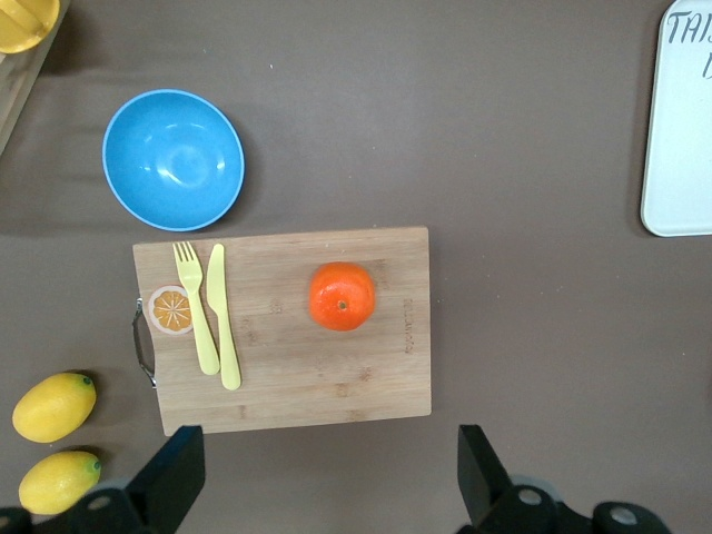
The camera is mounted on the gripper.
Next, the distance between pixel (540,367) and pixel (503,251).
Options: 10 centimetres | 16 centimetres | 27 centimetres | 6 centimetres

16 centimetres

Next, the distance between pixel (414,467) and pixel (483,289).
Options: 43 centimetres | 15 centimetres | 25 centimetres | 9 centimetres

25 centimetres

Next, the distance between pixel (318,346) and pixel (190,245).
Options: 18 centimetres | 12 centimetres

18 centimetres

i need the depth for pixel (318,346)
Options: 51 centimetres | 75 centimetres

51 centimetres

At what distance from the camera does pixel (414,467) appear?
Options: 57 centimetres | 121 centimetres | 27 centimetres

57 centimetres

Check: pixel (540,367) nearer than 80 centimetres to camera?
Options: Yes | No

Yes

